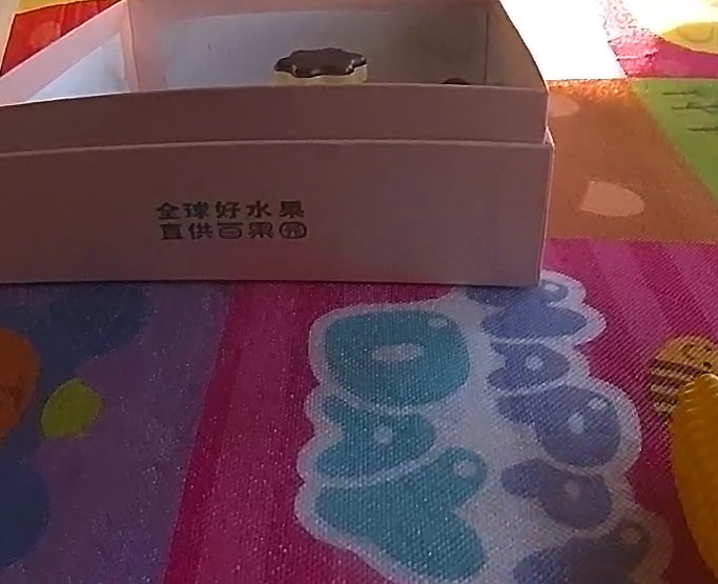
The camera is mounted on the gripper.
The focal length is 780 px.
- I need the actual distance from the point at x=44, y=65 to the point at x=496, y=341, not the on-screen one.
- 22.0 centimeters
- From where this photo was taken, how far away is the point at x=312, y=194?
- 24.4 centimeters
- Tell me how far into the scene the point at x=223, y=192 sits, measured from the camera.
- 24.6 centimeters
